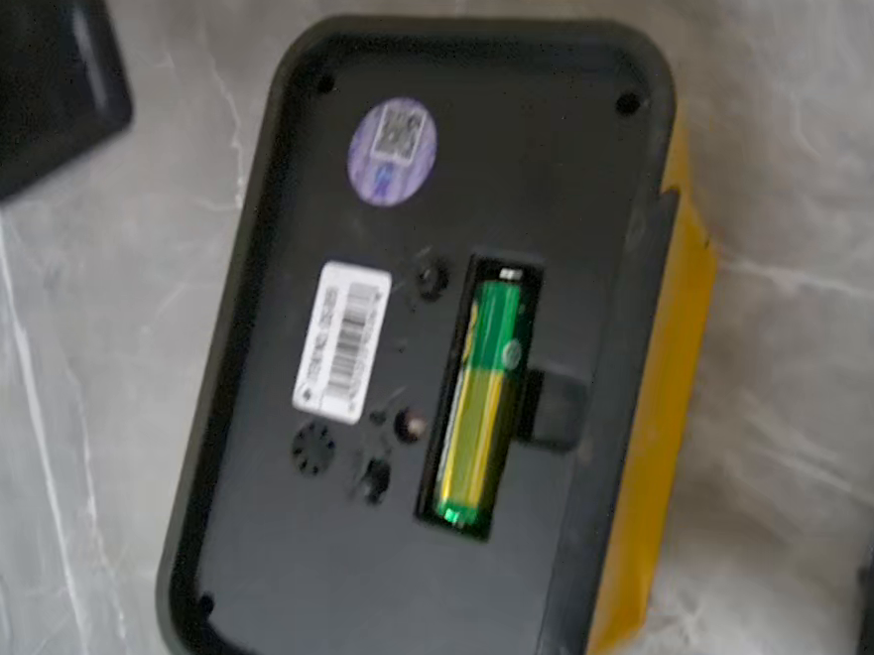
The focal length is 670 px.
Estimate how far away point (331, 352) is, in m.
0.15
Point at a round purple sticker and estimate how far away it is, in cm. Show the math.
Position in the image: (396, 139)
Endpoints: (391, 98), (391, 205)
Span in the image = 205 - 98 = 107 px
Real span ~ 2.4 cm
Distance = focal length * real span / span in the image = 670 * 2.4 / 107 = 15.0 cm
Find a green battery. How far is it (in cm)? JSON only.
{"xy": [475, 441], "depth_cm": 14.0}
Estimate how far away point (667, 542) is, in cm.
15.9
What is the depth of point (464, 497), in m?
0.14
